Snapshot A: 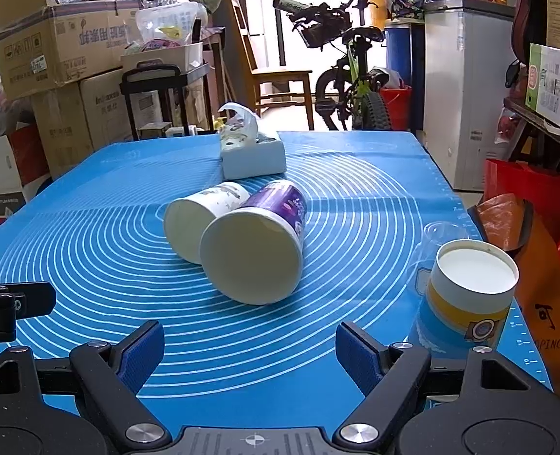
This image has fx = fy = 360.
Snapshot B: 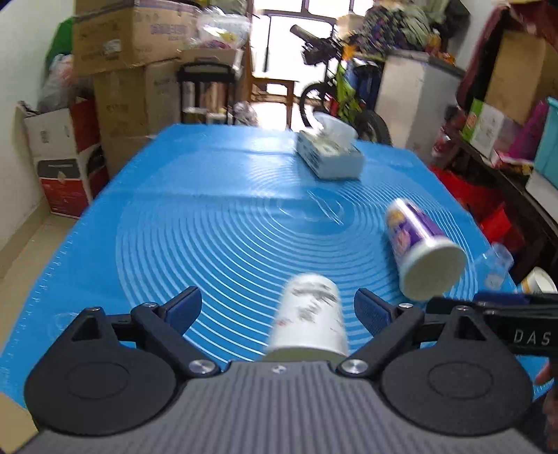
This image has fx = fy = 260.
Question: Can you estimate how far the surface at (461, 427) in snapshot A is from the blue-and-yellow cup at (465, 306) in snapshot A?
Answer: 131mm

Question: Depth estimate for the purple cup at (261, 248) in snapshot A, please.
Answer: 266mm

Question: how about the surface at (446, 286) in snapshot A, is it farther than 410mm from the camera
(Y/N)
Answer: N

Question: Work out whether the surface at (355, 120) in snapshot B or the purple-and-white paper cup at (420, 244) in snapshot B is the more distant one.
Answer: The surface at (355, 120) in snapshot B

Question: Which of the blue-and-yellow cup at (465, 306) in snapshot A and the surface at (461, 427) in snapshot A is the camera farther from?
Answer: The blue-and-yellow cup at (465, 306) in snapshot A

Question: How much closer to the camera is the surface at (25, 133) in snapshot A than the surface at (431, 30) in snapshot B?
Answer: 300mm

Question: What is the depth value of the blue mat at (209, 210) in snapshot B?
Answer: 348mm

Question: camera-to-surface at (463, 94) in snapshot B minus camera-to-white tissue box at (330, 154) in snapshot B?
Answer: 525mm

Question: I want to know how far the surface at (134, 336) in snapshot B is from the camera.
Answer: 83mm

